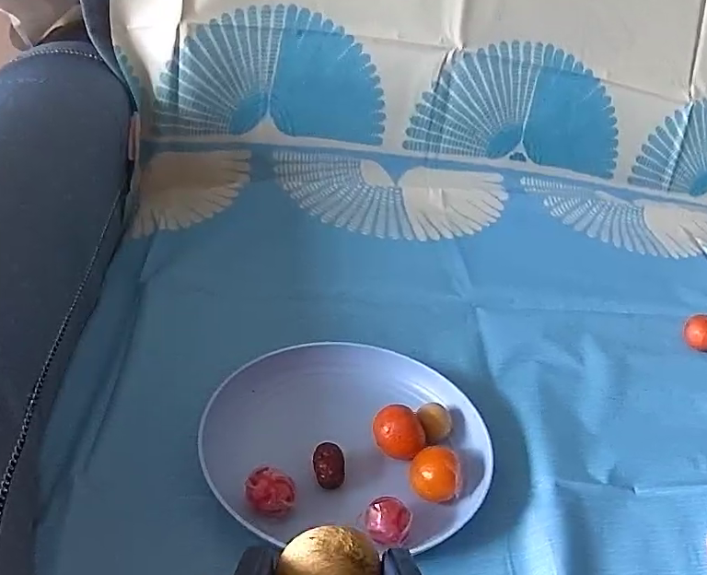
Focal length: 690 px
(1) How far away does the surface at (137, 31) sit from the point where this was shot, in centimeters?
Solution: It's roughly 70.4 cm from the lens.
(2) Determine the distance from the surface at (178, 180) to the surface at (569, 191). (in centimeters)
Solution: Roughly 46.0 cm.
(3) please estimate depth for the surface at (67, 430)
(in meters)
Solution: Approximately 0.439 m.
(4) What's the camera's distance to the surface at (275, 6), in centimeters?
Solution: Looks like 70.9 cm.
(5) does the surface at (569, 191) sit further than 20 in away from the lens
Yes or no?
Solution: Yes.
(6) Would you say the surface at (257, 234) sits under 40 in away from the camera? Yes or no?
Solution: Yes.
